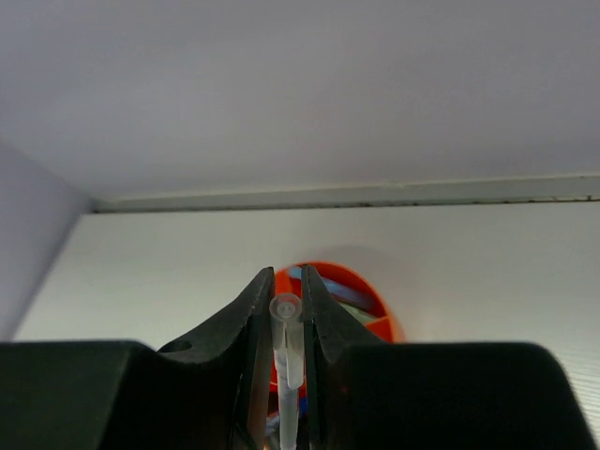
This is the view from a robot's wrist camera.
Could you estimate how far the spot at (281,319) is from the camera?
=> 4.7 in.
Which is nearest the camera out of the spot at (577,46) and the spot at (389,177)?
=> The spot at (577,46).
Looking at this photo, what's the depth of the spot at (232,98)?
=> 14.9 in.
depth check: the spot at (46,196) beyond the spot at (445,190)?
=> Yes.
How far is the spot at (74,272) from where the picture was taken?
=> 25.1 in.
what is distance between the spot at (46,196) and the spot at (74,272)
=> 6.8 in.
